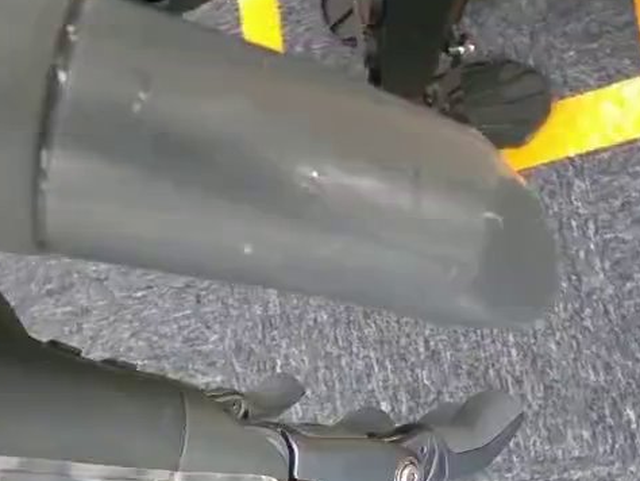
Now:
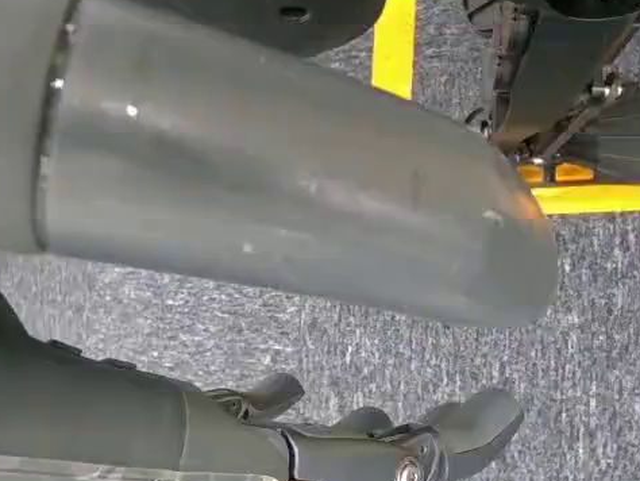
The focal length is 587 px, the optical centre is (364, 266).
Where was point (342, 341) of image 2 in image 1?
[270, 356]
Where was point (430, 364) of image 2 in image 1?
[359, 356]
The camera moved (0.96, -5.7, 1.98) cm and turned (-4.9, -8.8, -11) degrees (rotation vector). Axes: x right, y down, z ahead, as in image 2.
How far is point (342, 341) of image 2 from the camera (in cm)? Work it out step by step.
In image 1: (270, 356)
Lens distortion: small
With the camera's turn undone = (270, 356) rotated by (4.9, 8.8, 11) degrees = (351, 294)
Parallax in y = 294 − 341 = -47 px
Pixels from centre = 294 − 266 = 28 px
Depth = (focal length × move down − pixels from centre × move ahead) ÷ parallax = (587 × (-5.7) − 28 × 1.98) ÷ (-47) = (-3345.9 − 55.44) ÷ (-47) = -3401.34 ÷ (-47) = 72.4 cm
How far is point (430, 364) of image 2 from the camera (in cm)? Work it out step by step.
In image 1: (359, 356)
Lens distortion: small
With the camera's turn undone = (359, 356) rotated by (4.9, 8.8, 11) degrees = (437, 312)
Parallax in y = 312 − 364 = -52 px
Pixels from centre = 312 − 266 = 46 px
Depth = (focal length × move down − pixels from centre × move ahead) ÷ parallax = (587 × (-5.7) − 46 × 1.98) ÷ (-52) = (-3345.9 − 91.08) ÷ (-52) = -3436.98 ÷ (-52) = 66.1 cm
